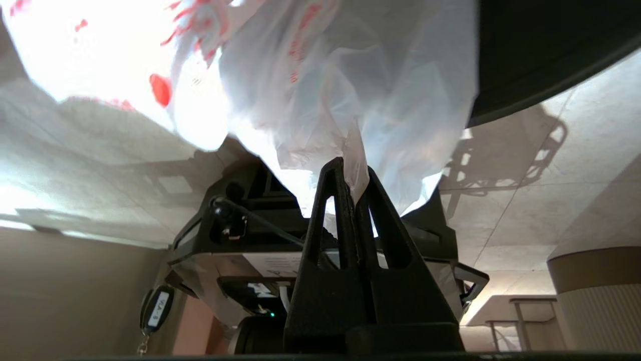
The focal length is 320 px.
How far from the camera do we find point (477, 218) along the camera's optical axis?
0.816m

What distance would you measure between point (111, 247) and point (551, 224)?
1.303 metres

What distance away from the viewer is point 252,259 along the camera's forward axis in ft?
1.399

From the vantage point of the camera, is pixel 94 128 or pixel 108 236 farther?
pixel 108 236

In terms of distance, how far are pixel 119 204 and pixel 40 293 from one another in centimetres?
37.8

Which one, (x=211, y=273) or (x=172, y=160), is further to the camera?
(x=172, y=160)

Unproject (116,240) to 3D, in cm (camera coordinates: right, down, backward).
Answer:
(-67.8, 19.1, -105.6)

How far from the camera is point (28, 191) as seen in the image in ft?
2.679

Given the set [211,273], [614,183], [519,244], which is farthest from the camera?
[519,244]

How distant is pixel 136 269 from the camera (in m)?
1.036

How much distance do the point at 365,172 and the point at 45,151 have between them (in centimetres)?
81.3

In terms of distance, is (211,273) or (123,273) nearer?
(211,273)

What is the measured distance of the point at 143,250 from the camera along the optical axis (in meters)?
1.076

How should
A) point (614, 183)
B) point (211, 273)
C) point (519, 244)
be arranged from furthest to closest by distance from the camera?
point (519, 244) → point (614, 183) → point (211, 273)

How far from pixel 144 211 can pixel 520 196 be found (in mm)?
955

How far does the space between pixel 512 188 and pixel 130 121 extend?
78.4 centimetres

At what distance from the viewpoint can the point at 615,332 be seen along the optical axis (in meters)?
0.854

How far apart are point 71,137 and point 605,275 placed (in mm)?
1370

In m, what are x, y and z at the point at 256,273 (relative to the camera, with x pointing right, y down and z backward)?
(-0.097, 0.134, -0.473)

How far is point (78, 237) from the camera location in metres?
1.032

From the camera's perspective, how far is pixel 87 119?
1.928ft

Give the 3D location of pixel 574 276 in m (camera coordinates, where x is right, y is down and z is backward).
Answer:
(0.753, 0.282, -0.956)

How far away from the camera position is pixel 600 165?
0.619 meters
